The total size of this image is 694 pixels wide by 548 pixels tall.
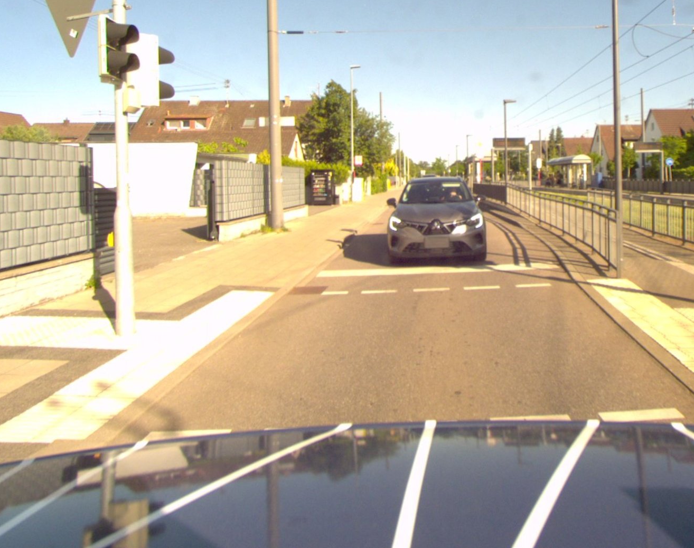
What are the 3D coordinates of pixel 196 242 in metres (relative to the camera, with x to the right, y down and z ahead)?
(-3.64, -0.87, 13.04)

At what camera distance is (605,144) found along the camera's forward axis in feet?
224

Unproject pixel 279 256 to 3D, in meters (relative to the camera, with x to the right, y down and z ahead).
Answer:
(-1.34, -0.41, 10.71)

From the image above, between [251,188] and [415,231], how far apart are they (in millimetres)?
6473

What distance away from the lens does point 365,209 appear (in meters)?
25.2

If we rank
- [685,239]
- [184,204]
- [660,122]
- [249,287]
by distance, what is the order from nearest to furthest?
[249,287], [685,239], [184,204], [660,122]

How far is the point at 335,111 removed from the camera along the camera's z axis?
40.2m

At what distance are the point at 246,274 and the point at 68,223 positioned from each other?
9.33 feet

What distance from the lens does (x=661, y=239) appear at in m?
9.92

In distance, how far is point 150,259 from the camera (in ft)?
34.6

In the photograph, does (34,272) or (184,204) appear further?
(184,204)

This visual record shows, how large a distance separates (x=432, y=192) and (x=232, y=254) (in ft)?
14.5

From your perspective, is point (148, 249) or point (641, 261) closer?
point (641, 261)

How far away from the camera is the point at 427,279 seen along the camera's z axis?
8026 millimetres

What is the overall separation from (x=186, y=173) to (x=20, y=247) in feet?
44.9

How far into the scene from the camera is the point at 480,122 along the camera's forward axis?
48.5 m

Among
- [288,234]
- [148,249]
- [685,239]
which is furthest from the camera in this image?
[288,234]

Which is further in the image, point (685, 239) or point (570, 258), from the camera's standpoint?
point (685, 239)

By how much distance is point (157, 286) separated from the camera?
804cm

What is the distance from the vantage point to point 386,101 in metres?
49.9

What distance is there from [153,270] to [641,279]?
8.23m

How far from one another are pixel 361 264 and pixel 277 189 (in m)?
4.93

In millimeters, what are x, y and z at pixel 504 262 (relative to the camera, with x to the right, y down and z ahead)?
(3059, -191, 9020)
